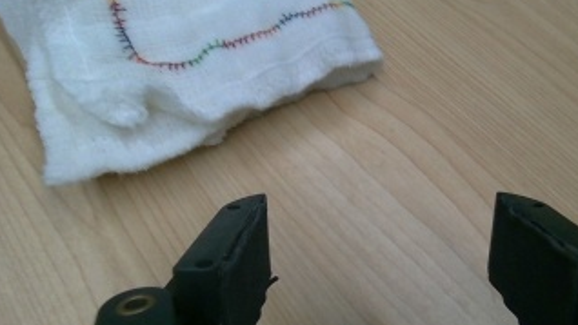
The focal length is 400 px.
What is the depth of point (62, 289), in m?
0.13
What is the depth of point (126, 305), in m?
0.06
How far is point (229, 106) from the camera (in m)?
0.15
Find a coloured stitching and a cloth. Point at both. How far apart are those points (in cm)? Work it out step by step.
Coloured stitching: pixel (220, 44), depth ≈ 15.6 cm
Cloth: pixel (166, 53), depth ≈ 15.1 cm
Offset in the image plane ≈ 2.0 cm
Depth offset = 15.6 − 15.1 = 0.5 cm
Total distance = √(offset in the image plane² + depth offset²) = √(2.0² + 0.5²) = 2.1 cm
